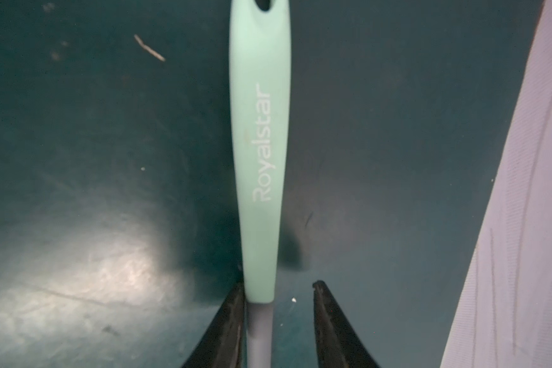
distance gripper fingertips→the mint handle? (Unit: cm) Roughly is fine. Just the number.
7

